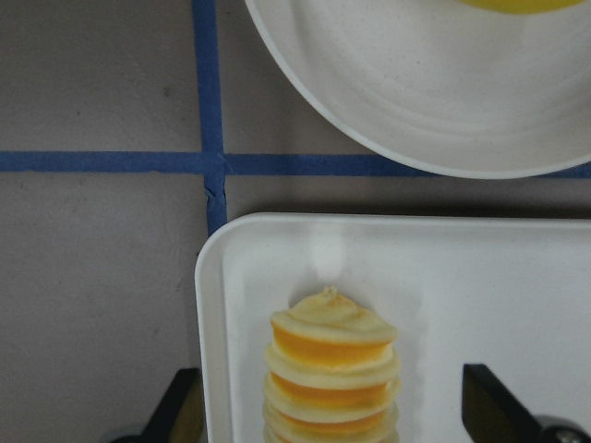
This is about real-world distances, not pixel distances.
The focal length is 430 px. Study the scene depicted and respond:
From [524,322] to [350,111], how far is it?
139mm

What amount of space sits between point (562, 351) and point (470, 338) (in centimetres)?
4.7

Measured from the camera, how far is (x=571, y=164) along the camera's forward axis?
0.536 ft

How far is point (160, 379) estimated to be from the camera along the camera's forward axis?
9.53 inches

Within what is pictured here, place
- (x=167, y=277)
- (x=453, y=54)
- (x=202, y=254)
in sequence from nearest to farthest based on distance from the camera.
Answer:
(x=453, y=54) → (x=202, y=254) → (x=167, y=277)

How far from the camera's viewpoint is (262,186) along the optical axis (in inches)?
7.96

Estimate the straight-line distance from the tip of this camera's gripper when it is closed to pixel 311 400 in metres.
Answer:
0.034

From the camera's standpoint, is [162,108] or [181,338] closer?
[162,108]

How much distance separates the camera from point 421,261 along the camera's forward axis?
8.14 inches

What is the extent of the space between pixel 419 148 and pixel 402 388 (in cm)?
13.2

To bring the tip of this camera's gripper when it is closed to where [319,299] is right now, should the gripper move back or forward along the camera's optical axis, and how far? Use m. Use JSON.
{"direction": "forward", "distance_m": 0.043}

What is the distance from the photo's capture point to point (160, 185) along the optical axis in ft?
0.672

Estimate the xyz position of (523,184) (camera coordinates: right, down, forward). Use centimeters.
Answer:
(10.3, -1.8, 19.5)

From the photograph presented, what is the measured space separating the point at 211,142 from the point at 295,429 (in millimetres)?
136

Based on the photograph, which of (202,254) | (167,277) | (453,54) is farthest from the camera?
(167,277)

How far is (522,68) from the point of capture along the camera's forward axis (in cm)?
17.5

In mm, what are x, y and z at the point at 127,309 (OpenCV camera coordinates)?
(-90, 46, 228)

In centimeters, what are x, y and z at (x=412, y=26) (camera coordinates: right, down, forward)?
(4.7, -8.0, 17.3)

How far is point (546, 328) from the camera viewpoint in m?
0.213

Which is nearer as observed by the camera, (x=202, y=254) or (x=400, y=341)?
(x=202, y=254)

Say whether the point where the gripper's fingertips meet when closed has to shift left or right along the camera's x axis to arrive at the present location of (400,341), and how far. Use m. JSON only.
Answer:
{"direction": "right", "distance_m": 0.041}

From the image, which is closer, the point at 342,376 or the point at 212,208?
the point at 342,376

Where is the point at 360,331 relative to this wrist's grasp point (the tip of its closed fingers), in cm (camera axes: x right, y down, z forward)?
(1.6, -1.0, 2.7)

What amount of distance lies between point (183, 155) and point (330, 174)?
6.9 cm

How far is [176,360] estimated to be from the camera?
237mm

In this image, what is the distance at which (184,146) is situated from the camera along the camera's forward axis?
19.8 cm

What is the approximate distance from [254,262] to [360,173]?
68 millimetres
